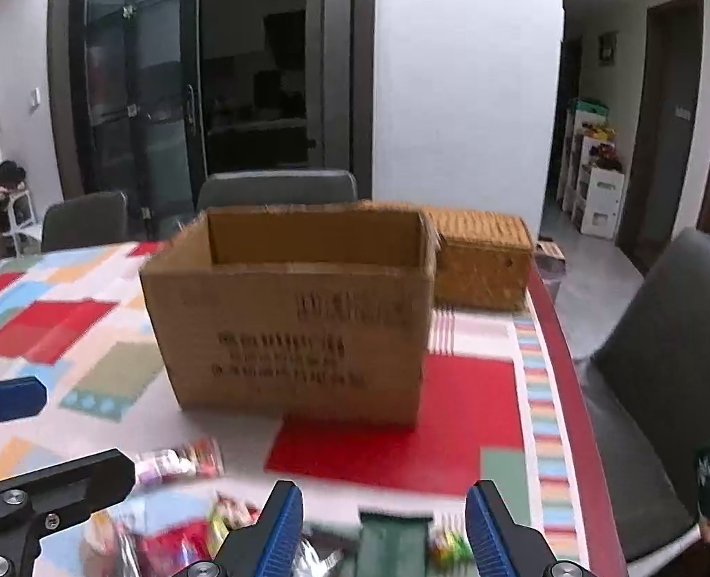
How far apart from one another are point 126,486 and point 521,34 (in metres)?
1.494

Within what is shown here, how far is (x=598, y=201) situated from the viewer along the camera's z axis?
3.091 m

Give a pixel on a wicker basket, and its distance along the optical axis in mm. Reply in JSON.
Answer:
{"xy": [481, 266], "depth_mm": 521}

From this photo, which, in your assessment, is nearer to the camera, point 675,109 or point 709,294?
point 709,294

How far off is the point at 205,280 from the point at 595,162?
3.705 metres

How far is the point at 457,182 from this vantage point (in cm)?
141.6

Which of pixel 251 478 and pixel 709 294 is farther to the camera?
pixel 709 294

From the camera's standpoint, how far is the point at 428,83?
128.7cm

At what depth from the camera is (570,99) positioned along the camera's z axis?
13.043ft

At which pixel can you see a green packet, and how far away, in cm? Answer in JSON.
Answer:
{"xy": [387, 569], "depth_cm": 22.4}

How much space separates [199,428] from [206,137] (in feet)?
5.300

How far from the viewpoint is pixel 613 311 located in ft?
6.816

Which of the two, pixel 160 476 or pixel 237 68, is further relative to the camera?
pixel 237 68

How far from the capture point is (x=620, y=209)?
304.7 cm

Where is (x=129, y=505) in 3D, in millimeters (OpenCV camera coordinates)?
(-188, 163, 276)

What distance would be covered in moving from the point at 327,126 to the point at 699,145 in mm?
2072

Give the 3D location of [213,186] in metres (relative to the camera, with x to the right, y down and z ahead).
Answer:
(-0.321, -0.243, 0.919)

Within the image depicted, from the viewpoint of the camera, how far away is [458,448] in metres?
0.329

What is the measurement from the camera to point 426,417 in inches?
14.35
